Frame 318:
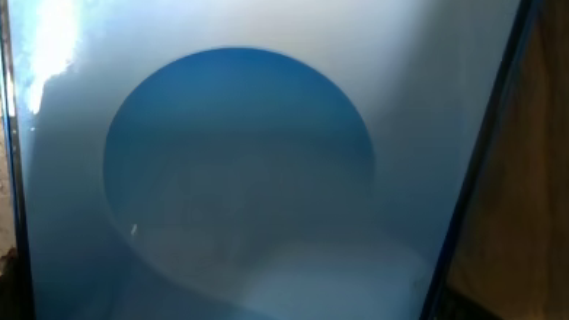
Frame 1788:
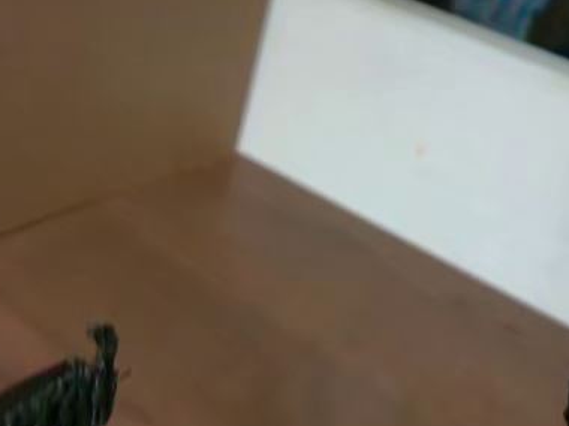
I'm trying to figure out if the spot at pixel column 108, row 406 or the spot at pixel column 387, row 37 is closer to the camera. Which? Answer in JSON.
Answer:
{"estimate": "spot at pixel column 108, row 406"}
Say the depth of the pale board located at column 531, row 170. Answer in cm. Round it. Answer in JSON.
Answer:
{"estimate_cm": 72}
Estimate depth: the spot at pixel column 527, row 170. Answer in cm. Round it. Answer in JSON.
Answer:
{"estimate_cm": 72}
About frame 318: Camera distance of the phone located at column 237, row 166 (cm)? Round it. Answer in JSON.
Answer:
{"estimate_cm": 8}
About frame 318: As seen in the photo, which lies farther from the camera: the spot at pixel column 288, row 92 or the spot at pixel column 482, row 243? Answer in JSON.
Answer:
{"estimate": "spot at pixel column 482, row 243"}
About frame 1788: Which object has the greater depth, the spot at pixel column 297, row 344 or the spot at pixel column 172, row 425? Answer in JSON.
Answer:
{"estimate": "spot at pixel column 297, row 344"}
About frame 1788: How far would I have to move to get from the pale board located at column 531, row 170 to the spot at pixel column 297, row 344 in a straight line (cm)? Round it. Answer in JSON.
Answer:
{"estimate_cm": 45}
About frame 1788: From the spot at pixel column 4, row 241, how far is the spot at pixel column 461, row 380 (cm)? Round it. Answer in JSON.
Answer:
{"estimate_cm": 60}
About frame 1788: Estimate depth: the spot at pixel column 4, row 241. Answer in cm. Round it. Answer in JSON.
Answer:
{"estimate_cm": 63}
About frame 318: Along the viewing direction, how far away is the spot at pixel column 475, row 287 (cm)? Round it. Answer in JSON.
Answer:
{"estimate_cm": 10}
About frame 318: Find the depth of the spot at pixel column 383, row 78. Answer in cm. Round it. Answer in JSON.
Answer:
{"estimate_cm": 8}
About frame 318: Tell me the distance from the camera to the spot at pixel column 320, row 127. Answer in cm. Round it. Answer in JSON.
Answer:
{"estimate_cm": 8}
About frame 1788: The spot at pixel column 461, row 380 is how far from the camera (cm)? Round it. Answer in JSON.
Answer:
{"estimate_cm": 60}
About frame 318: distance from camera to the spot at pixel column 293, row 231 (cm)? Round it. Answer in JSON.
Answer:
{"estimate_cm": 9}
